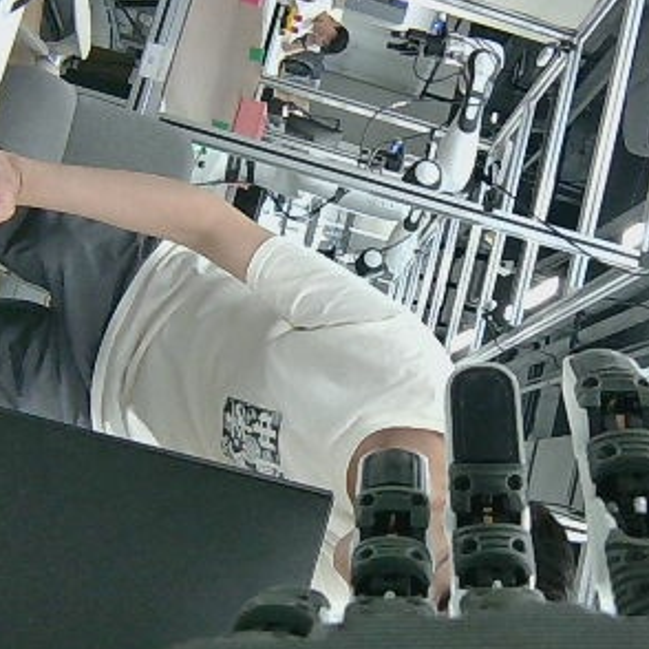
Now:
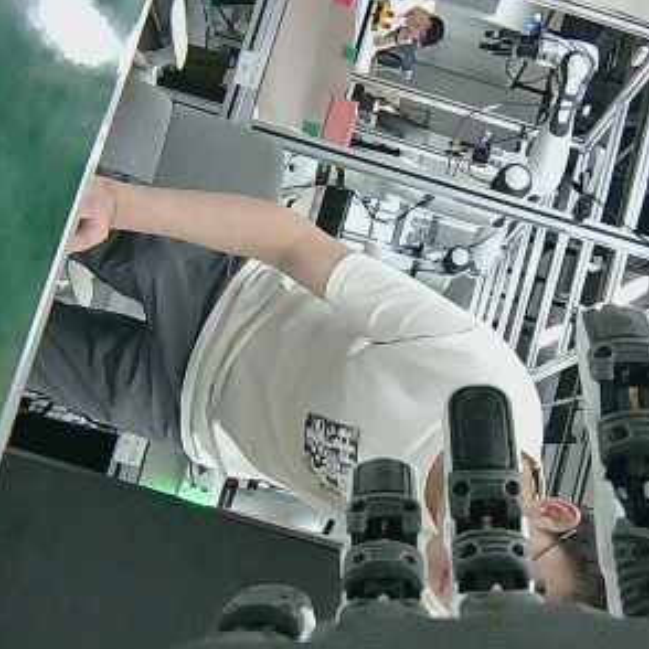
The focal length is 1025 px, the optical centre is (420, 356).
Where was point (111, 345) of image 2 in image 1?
[17, 333]
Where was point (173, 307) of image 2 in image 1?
[81, 292]
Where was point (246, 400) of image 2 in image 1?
[161, 386]
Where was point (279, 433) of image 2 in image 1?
[196, 419]
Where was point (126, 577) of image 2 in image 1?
[44, 515]
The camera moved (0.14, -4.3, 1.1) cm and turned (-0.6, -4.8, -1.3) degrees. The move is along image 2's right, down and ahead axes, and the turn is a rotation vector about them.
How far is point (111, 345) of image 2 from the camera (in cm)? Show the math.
Match in image 1: (17, 333)
Lens distortion: small
Corrected for the turn = (17, 333) rotated by (0.6, 4.8, 1.3) degrees = (114, 315)
Shift in y = 315 − 345 = -30 px
Pixels from centre = 315 − 356 = -41 px
Depth = (focal length × move down − pixels from centre × move ahead) ÷ shift = (1025 × (-4.3) − (-41) × 1.1) ÷ (-30) = (-4407.5 − (-45.1)) ÷ (-30) = -4362.4 ÷ (-30) = 145.4 cm
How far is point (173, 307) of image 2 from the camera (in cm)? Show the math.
Match in image 1: (81, 292)
Lens distortion: small
Corrected for the turn = (81, 292) rotated by (0.6, 4.8, 1.3) degrees = (175, 276)
Shift in y = 276 − 307 = -31 px
Pixels from centre = 276 − 356 = -80 px
Depth = (focal length × move down − pixels from centre × move ahead) ÷ shift = (1025 × (-4.3) − (-80) × 1.1) ÷ (-31) = (-4407.5 − (-88)) ÷ (-31) = -4319.5 ÷ (-31) = 139.3 cm
